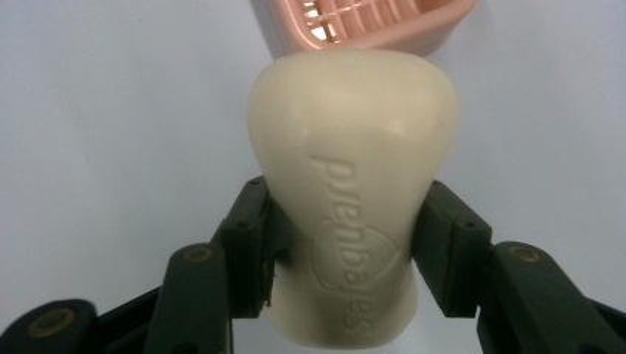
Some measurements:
Operator: Verify: pixel (544,111) has smaller depth from the camera than pixel (312,67).
(A) Yes (B) No
Robot: (B) No
Operator: camera to pixel (312,64) distance pls
(A) 15 cm (B) 7 cm
Robot: (B) 7 cm
Operator: From the camera's point of view, is pixel (120,136) more than 7.2 cm away?
(A) No (B) Yes
Robot: (B) Yes
Operator: For this image, determine the depth of pixel (36,55).
(A) 32 cm (B) 15 cm
Robot: (B) 15 cm
